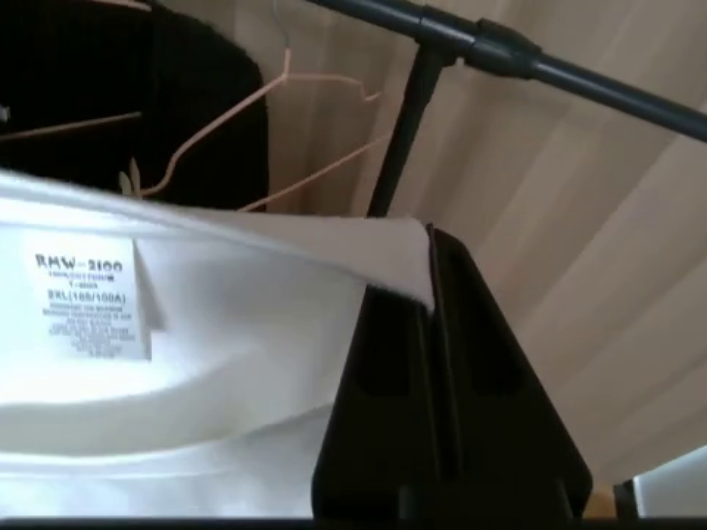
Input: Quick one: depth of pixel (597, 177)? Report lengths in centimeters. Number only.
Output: 69.5
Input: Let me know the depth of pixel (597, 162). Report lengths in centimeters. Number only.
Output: 68.0
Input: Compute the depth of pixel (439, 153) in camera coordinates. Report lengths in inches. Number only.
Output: 29.4
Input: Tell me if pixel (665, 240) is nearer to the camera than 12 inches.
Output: no
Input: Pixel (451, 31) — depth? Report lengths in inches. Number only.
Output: 13.3
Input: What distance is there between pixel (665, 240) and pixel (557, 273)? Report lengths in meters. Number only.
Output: 0.179
